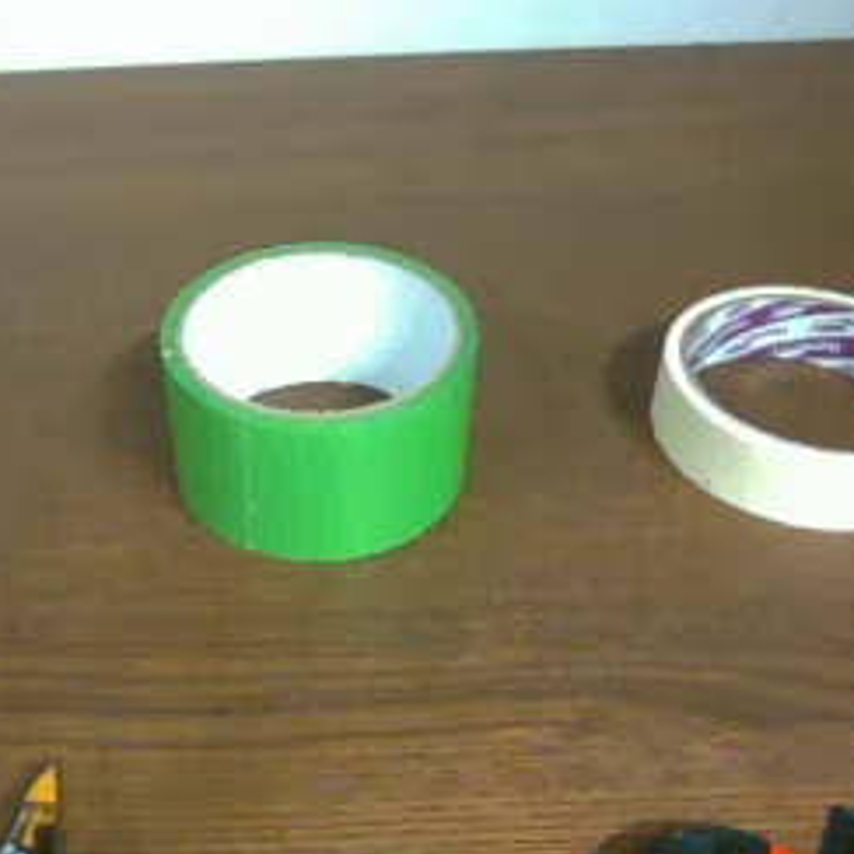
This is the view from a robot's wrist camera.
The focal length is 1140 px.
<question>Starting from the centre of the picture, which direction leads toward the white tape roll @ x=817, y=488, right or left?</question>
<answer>right</answer>
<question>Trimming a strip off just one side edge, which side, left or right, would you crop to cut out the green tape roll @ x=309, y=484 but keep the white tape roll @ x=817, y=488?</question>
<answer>left</answer>
